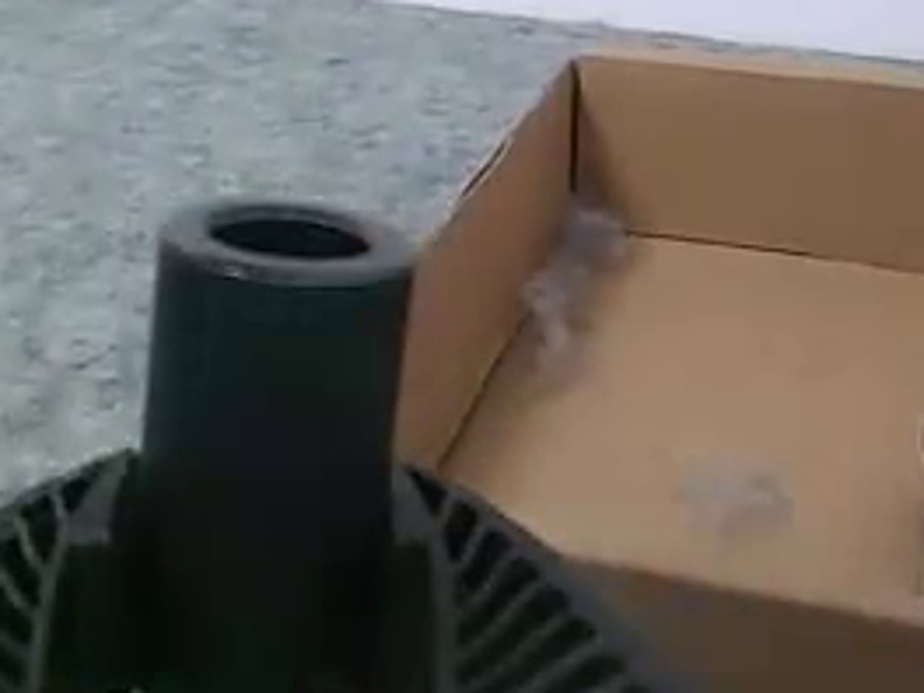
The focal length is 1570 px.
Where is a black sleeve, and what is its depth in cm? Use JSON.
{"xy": [271, 442], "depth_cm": 11.0}
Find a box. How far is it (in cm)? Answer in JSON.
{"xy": [796, 376], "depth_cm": 30.2}
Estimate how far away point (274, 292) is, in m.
0.108
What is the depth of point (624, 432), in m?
0.289
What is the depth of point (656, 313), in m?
0.325
